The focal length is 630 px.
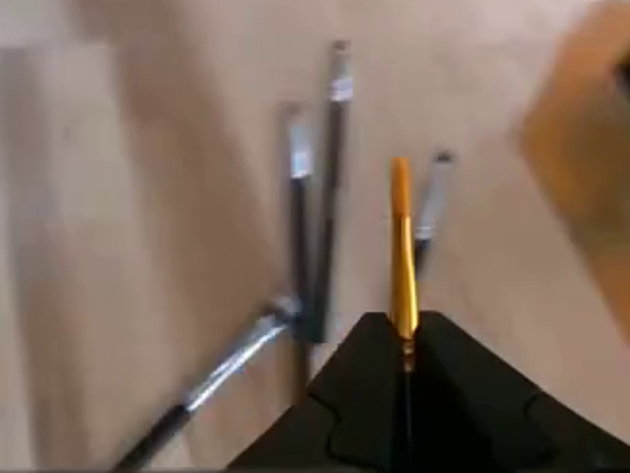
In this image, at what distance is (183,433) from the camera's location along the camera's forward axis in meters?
0.20

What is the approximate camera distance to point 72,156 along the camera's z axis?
0.23m

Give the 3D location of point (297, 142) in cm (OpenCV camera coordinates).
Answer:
(-0.7, -3.8, 25.6)

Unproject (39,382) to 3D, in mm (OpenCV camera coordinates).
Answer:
(-85, 45, 199)

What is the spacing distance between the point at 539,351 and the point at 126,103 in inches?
7.41

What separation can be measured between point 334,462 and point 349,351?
2.9 cm

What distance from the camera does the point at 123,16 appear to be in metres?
0.26

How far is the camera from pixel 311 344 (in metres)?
0.22

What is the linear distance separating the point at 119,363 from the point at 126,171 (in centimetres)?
7.1

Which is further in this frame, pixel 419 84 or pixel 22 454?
pixel 419 84

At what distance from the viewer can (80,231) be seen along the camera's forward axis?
0.22m

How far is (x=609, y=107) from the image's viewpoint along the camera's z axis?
22.6cm

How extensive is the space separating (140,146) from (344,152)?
0.08 meters

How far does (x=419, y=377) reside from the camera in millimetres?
88

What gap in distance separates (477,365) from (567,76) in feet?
0.64

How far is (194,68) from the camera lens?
260 millimetres

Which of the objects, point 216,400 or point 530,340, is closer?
point 216,400

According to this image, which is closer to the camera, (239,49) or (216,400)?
(216,400)

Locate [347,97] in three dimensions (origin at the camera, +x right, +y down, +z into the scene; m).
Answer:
(0.015, -0.060, 0.272)

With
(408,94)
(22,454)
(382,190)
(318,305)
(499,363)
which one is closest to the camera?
(499,363)

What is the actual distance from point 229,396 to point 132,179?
87mm

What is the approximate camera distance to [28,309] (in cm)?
20.7

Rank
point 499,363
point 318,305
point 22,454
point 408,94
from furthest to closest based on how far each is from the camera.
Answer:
point 408,94, point 318,305, point 22,454, point 499,363
